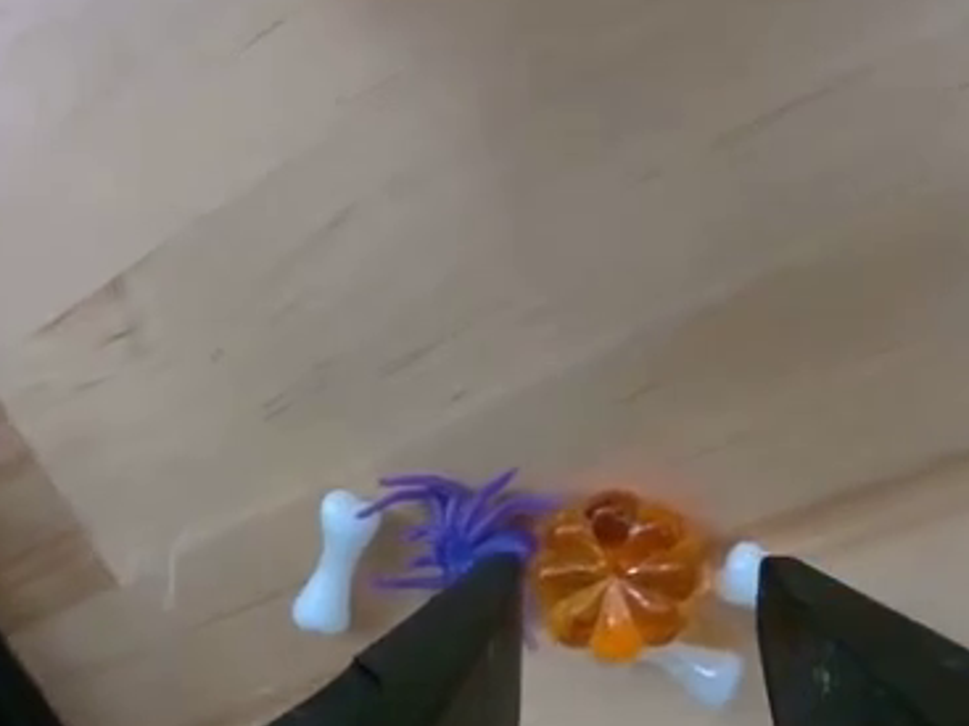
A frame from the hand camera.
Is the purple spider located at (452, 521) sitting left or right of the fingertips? Hmm, left.
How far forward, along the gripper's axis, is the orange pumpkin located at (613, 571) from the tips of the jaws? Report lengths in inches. 0.3 inches in the pointing direction.
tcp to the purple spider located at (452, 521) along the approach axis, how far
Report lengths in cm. I'd say 2.6 centimetres.
